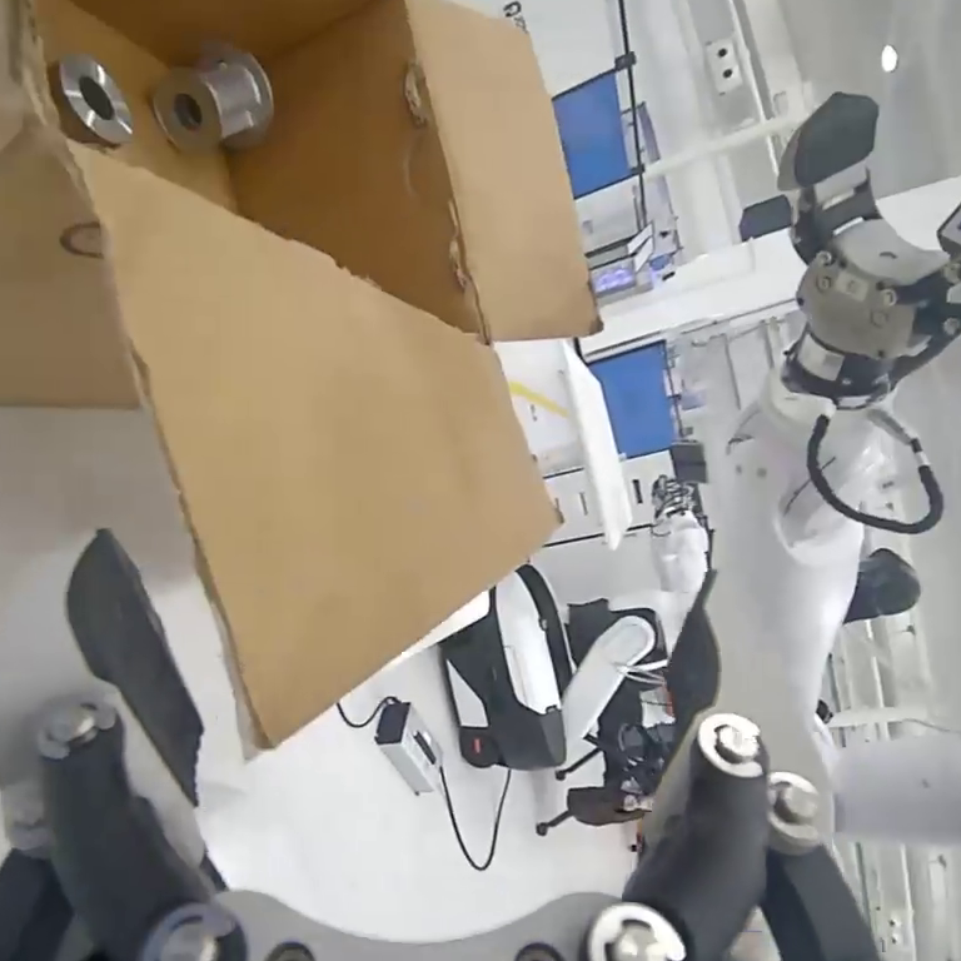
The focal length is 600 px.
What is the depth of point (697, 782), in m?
0.079
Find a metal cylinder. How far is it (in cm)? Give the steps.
Position in the image: (215, 104)
Edge pixels: (152, 104), (271, 93)
Apparent size = √((271 − 152)² + (104 − 93)²) = 120 px
True size ≈ 7.1 cm
Distance from the camera = focal length × true size / apparent size = 600 × 7.1 / 120 = 35.5 cm
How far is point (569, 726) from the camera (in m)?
2.031
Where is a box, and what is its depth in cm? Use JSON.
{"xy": [304, 302], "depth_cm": 16.6}
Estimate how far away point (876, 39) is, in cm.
371.6
